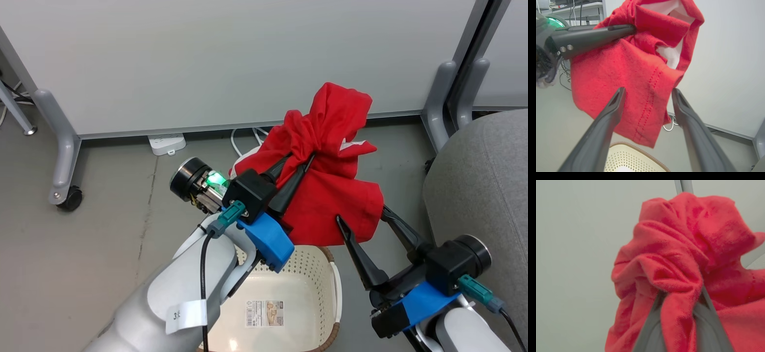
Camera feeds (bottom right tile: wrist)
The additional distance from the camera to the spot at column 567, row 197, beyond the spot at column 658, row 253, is 43.6 centimeters.
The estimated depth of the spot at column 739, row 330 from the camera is 8.3 centimeters.
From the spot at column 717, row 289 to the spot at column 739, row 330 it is 2.3 centimeters.
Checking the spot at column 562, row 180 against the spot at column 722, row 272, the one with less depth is the spot at column 722, row 272.
